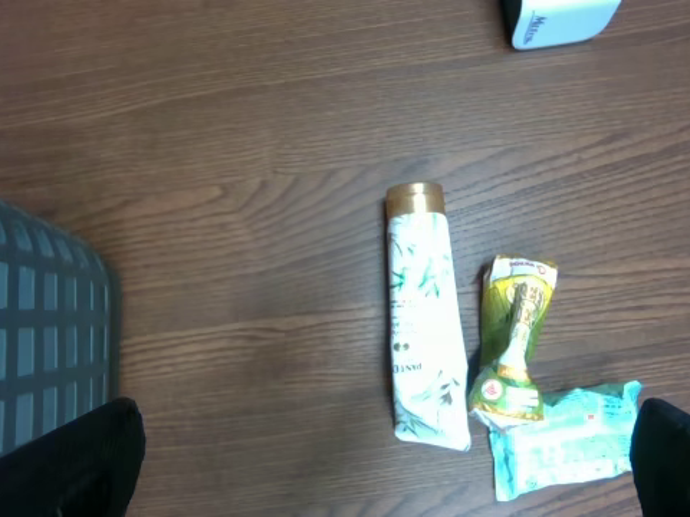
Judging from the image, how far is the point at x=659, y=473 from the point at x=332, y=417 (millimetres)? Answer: Straight line: 341 mm.
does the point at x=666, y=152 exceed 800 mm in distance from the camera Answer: nope
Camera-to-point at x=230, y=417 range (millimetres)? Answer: It's 401 mm away.
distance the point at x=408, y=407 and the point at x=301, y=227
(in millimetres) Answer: I'd say 178 mm.
